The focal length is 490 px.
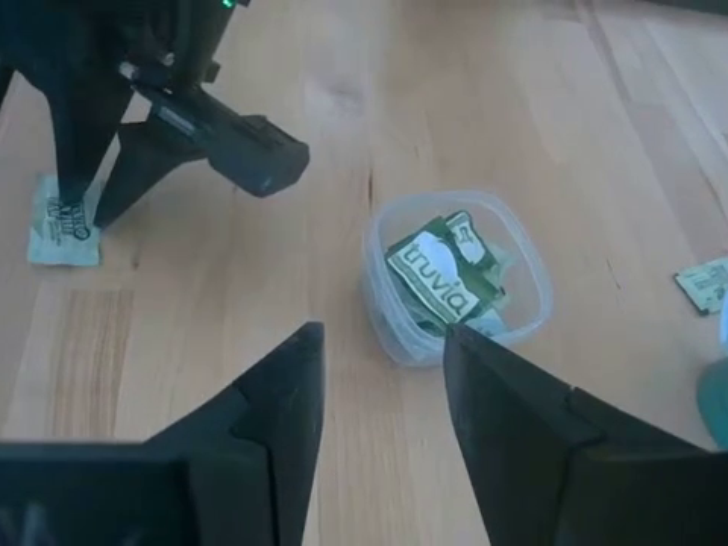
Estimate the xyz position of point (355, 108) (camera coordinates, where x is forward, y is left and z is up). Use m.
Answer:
(0.357, 0.007, 0.120)

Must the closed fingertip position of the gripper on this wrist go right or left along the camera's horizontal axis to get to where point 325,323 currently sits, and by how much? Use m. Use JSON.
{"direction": "left", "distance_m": 0.025}

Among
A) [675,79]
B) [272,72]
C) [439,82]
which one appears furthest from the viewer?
[675,79]

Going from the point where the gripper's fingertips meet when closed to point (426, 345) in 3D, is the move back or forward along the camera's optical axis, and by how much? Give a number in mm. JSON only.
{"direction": "forward", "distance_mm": 113}

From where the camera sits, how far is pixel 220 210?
28.7 cm

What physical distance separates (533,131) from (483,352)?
13.60 inches

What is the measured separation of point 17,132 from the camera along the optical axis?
27.8cm

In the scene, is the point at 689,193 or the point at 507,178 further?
the point at 689,193

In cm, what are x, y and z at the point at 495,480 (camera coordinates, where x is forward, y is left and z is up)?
(8.1, -2.1, -3.4)

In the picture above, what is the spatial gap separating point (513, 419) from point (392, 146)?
0.294 meters

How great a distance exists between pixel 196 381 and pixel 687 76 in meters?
0.528

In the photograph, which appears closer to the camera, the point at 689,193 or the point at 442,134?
the point at 442,134

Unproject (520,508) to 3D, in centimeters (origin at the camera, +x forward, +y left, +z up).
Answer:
(7.3, -2.3, -3.5)

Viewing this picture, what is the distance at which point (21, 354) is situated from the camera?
0.221 m

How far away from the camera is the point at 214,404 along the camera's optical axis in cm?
6.8

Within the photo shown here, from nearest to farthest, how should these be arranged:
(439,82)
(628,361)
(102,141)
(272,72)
(102,141)
(628,361)
(272,72)
(439,82)

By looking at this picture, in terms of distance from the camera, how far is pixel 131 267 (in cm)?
25.5

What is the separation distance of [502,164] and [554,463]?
328 millimetres

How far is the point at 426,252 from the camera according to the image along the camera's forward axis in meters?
0.249

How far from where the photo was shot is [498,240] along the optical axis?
26.5 centimetres

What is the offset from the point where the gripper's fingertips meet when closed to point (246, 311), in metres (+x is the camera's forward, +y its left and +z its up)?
(0.150, 0.067, -0.002)

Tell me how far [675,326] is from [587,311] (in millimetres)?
64

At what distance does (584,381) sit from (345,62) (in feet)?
0.922

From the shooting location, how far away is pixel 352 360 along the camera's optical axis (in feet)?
0.860

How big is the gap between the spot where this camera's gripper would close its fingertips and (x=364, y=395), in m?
0.152

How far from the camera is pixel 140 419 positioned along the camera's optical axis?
0.221 m

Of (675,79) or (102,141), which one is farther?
(675,79)
